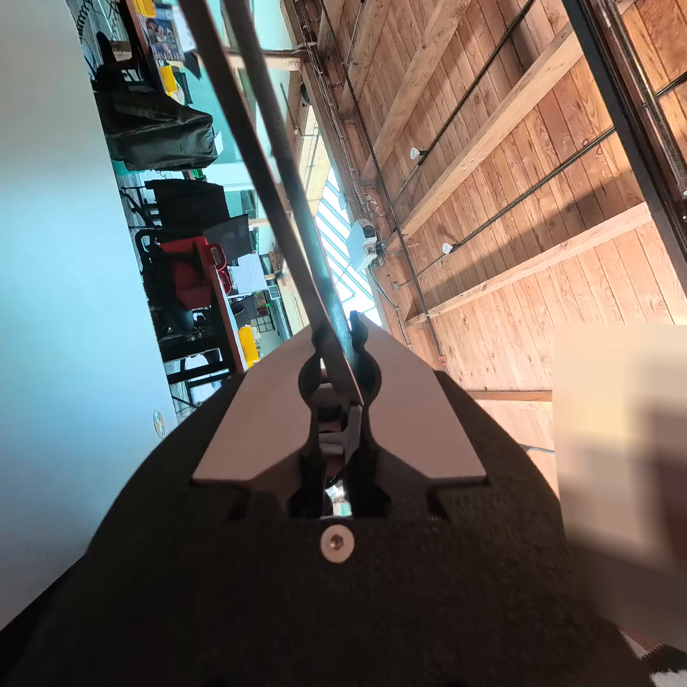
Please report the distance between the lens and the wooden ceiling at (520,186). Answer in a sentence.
Measured from the camera, the wooden ceiling at (520,186) is 2.60 m away.
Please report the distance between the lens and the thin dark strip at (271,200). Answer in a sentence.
Measured from the camera, the thin dark strip at (271,200) is 0.10 m away.
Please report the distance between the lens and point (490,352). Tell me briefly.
Measured from the camera, point (490,352) is 3.47 m away.
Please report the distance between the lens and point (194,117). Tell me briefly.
Measured from the camera, point (194,117) is 2.03 m away.
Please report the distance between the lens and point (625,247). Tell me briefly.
Measured from the camera, point (625,247) is 2.04 m away.
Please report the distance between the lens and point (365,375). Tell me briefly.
Measured from the camera, point (365,375) is 0.11 m away.
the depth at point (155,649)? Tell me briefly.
The camera sees point (155,649) at a depth of 0.04 m.
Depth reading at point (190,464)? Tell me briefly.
The scene depth at point (190,464) is 0.07 m.
